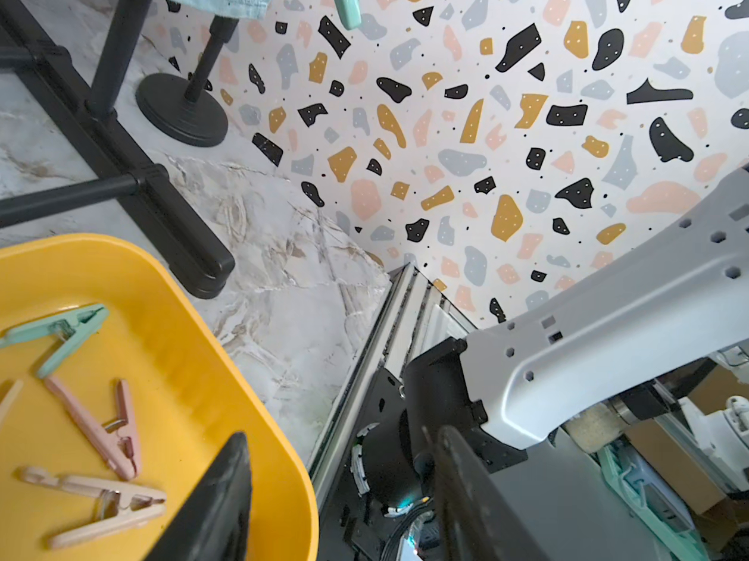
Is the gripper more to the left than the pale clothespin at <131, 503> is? Nope.
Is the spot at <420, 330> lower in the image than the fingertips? Nope.
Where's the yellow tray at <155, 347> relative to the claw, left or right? Left.
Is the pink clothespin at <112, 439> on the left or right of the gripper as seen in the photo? Left.
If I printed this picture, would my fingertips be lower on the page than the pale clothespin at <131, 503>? Nope.
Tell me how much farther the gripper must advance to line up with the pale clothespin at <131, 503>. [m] 0.08 meters.
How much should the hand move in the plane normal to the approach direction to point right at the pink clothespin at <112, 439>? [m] Left 0.14 meters and down 0.14 meters.
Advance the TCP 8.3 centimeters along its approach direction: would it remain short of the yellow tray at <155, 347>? Yep.
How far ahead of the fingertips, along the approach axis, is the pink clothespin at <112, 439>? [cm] 10 centimeters.
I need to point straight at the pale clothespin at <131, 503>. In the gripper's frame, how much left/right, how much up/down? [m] Left 0.13 meters and down 0.16 meters.
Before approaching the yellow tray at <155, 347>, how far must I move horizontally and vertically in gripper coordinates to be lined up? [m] Left 0.14 meters and down 0.12 meters.
